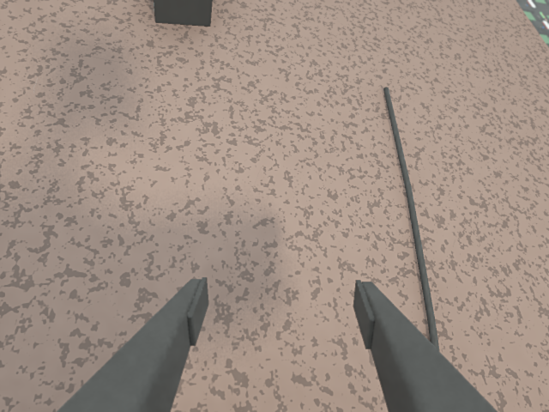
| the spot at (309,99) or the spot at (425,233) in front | The spot at (425,233) |
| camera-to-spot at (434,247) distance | 19.1 cm |
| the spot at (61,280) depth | 14.1 cm |
